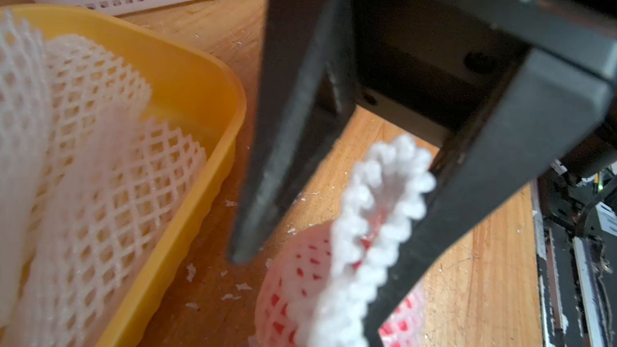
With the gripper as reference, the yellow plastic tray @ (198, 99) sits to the left.
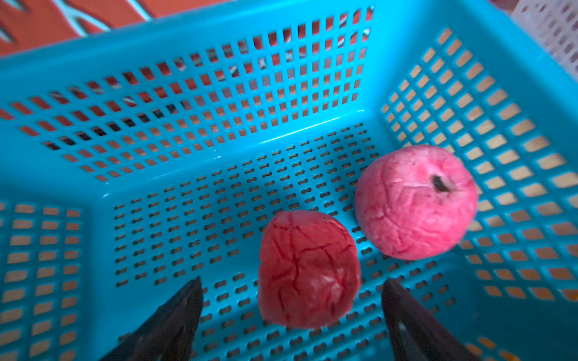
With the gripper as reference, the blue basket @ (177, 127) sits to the left.
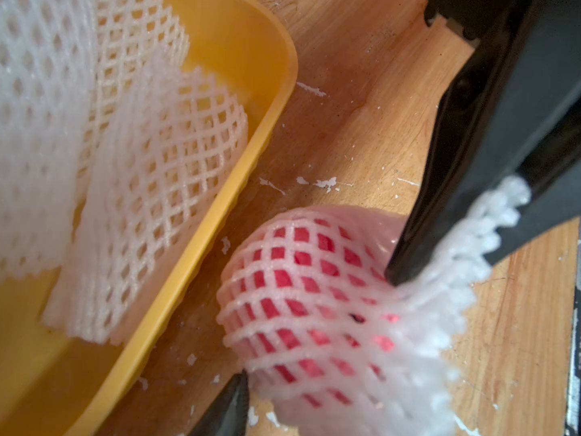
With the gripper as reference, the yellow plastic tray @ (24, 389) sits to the left.
